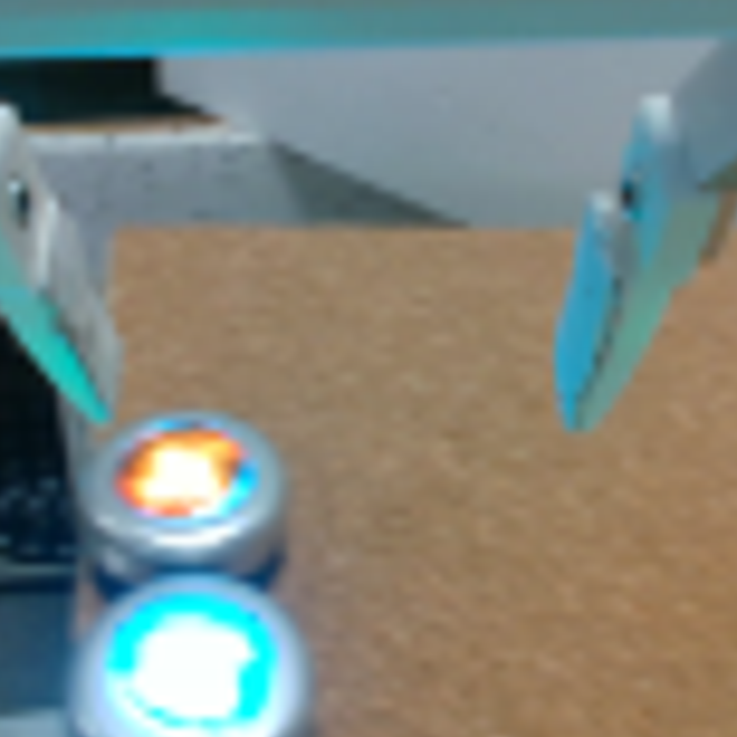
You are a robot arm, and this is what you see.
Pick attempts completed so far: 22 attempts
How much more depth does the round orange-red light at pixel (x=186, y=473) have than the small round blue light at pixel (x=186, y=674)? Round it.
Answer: 6 cm
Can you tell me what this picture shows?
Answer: Two gripper fingers reach over a brown surface where a pair of round, silver-rimmed lights are glowing, one orange-red and one cyan-blue.
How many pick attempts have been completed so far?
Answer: 22 attempts
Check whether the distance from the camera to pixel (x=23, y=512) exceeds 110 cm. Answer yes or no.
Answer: yes
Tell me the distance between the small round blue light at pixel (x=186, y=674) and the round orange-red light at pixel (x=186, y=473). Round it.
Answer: 8 cm
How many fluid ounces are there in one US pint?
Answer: 16 US fluid ounces
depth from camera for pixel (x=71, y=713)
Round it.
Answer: 27 cm
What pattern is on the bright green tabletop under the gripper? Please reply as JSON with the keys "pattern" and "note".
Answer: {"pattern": null, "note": "The surface under the gripper is brown, not bright green, and it has no clear pattern beyond a slightly mottled texture."}
